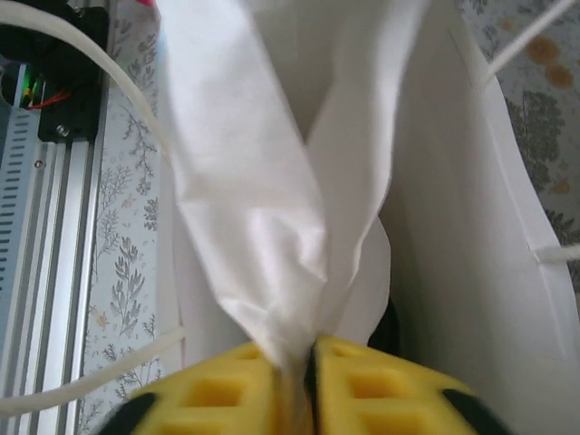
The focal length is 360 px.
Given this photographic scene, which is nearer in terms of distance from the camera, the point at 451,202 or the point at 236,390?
the point at 236,390

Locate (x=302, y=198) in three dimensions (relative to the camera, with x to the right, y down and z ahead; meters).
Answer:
(0.002, -0.004, 0.075)

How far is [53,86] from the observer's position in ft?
1.448

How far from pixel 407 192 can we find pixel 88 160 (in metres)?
0.386

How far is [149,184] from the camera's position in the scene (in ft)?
1.371

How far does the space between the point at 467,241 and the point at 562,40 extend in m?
0.430

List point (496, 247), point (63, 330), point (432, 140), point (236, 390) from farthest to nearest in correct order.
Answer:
1. point (63, 330)
2. point (432, 140)
3. point (496, 247)
4. point (236, 390)

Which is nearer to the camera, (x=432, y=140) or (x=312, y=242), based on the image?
(x=312, y=242)

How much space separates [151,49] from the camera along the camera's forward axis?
1.539 ft

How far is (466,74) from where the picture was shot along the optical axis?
14.5 cm

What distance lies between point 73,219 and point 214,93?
41.3 cm

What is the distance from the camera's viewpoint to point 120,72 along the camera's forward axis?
1.497 ft

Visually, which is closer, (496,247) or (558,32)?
(496,247)

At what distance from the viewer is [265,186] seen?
0.245 ft

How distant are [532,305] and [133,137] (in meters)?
0.440

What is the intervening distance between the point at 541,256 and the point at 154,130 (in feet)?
1.348

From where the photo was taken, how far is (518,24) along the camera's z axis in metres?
0.443

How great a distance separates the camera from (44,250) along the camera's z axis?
0.404m

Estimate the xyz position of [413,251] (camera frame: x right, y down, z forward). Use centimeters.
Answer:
(8.3, 2.3, 24.1)

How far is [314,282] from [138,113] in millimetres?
444

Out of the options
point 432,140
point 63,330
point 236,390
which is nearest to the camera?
point 236,390

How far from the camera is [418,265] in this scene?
0.237 metres

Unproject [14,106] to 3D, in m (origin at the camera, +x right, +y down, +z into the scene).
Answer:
(-0.365, -0.146, 0.460)
